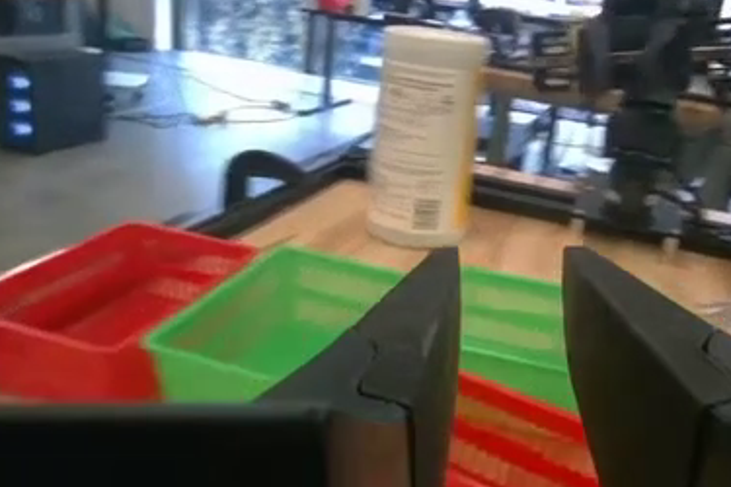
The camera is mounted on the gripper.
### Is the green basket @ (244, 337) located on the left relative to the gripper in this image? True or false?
true

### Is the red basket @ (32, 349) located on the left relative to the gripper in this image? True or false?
true

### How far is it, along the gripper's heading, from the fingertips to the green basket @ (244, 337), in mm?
269 mm

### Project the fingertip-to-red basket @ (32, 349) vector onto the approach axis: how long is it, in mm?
189 mm

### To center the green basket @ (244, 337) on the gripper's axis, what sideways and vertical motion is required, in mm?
left: 161 mm, down: 208 mm

